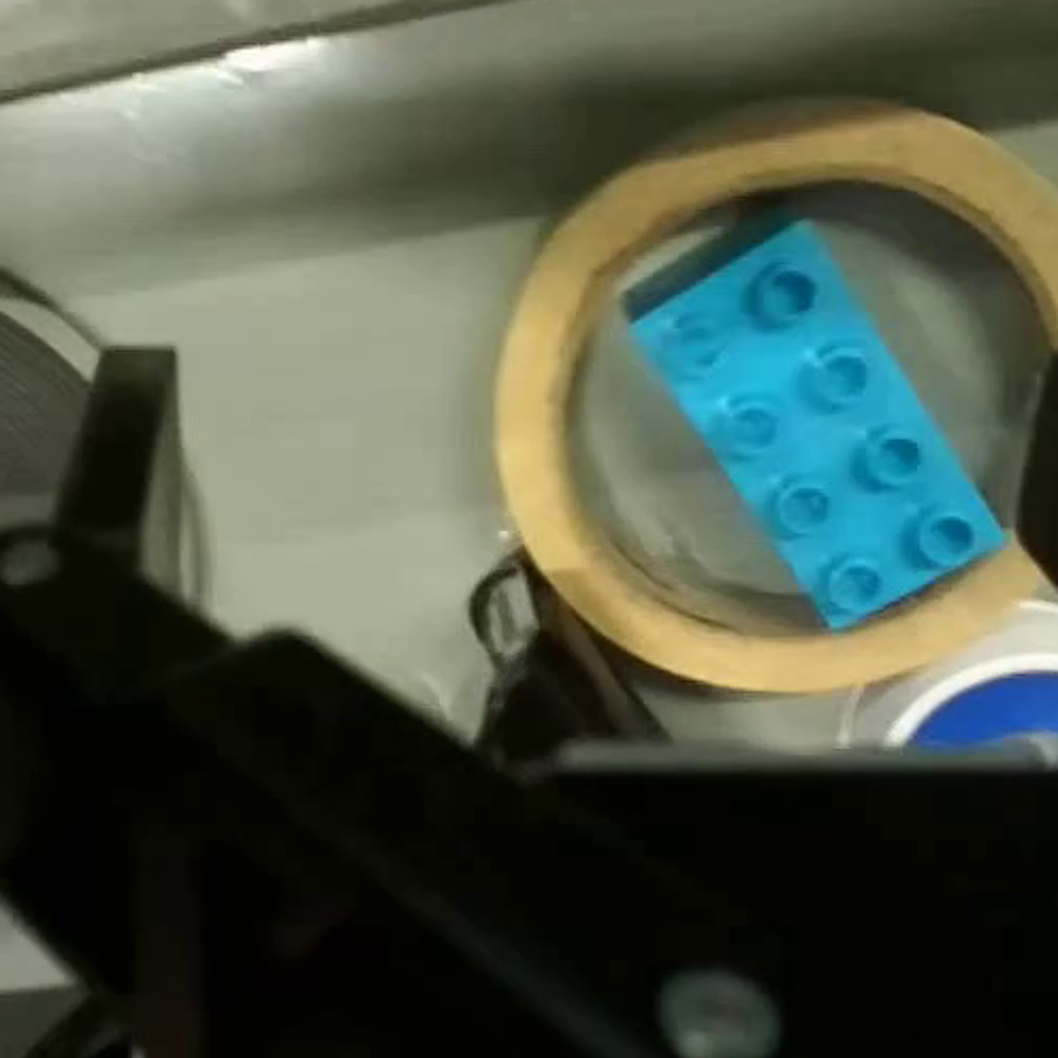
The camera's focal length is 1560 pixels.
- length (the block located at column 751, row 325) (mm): 64
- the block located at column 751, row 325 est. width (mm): 33
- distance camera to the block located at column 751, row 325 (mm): 261
